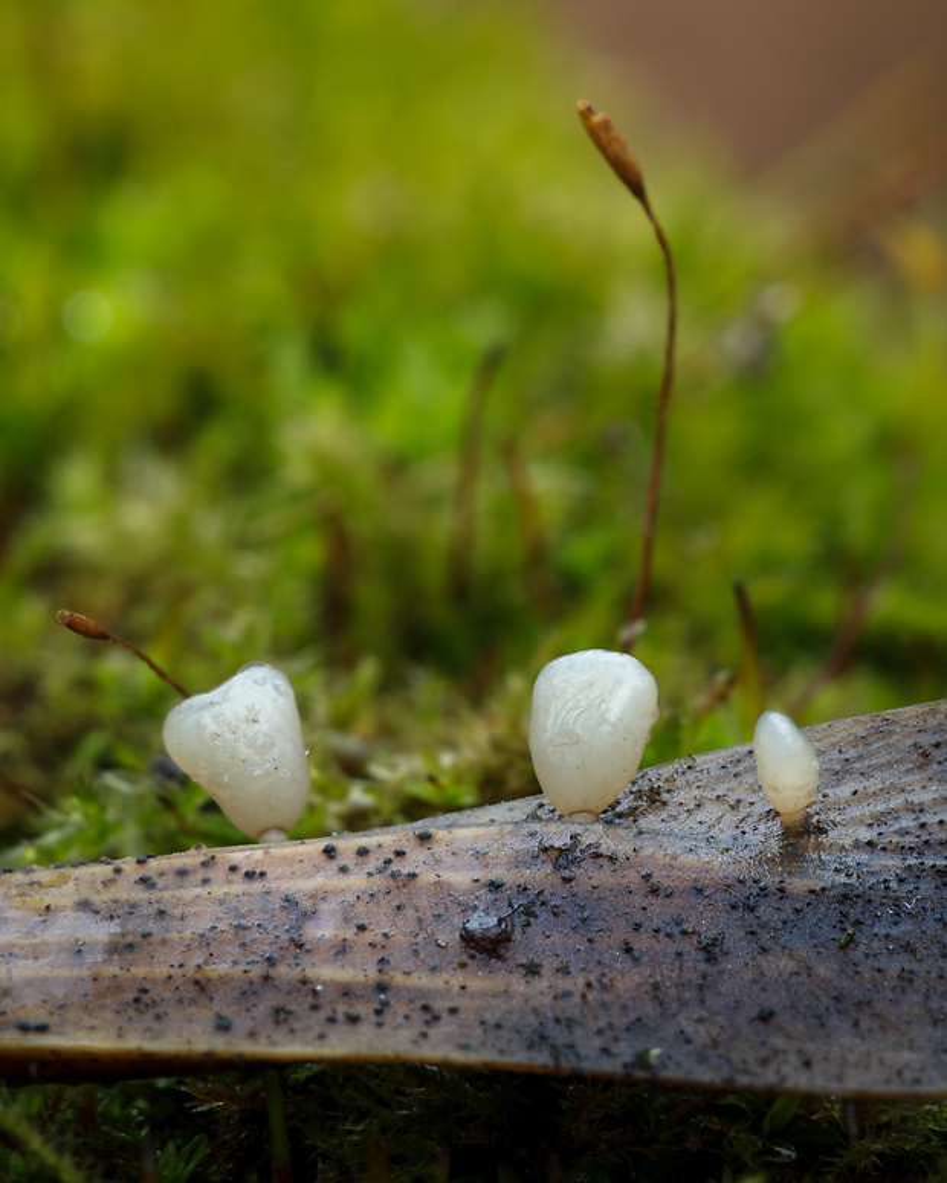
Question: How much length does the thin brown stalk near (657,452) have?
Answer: Best guess, 1.4 cm.

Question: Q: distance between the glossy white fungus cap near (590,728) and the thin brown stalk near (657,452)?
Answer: The distance is about 1.1 cm.

